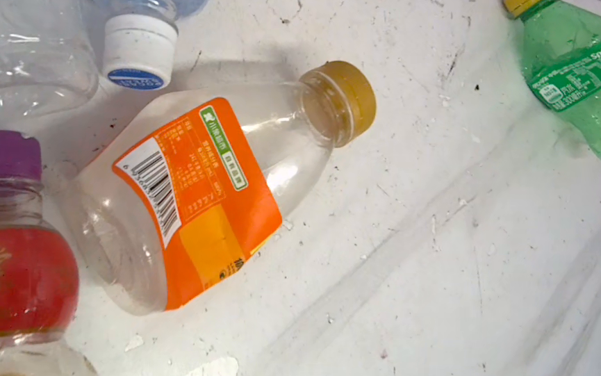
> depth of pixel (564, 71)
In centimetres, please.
approximately 40.5cm
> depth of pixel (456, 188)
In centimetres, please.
approximately 36.3cm
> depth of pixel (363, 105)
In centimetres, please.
approximately 24.4cm
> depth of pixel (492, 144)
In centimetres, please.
approximately 39.1cm
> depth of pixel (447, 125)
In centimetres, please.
approximately 36.3cm
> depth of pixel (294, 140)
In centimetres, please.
approximately 22.6cm
